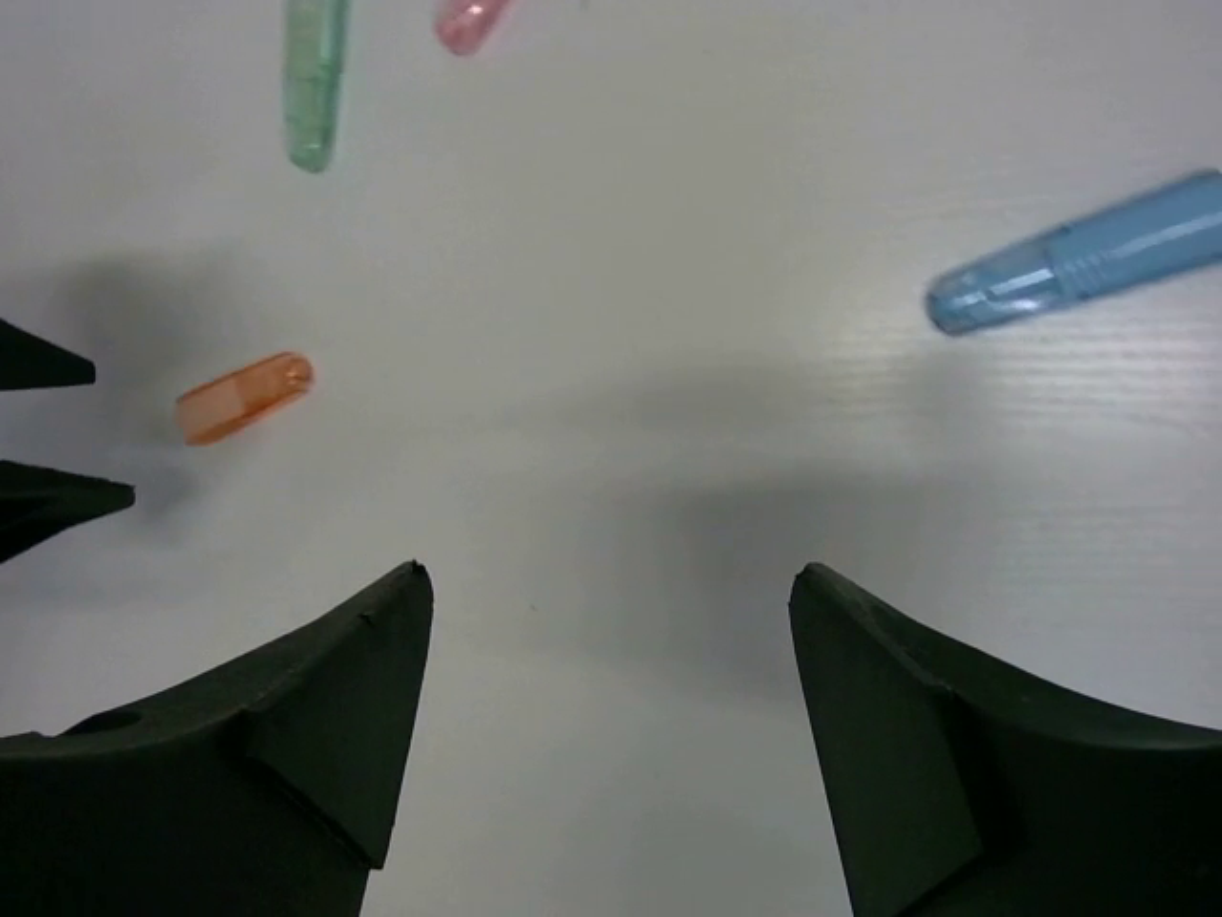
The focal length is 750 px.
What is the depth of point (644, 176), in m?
0.284
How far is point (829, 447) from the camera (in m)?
0.267
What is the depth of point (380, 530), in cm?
34.8
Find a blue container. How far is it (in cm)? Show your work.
Location: (1165, 234)
Edge pixels: (1067, 224), (1095, 297)
Apparent size = √((1095 - 1067)² + (297 - 224)²) = 78 px
Actual size ≈ 2.4 cm
Depth = focal length × actual size / apparent size = 750 × 2.4 / 78 = 23.1 cm
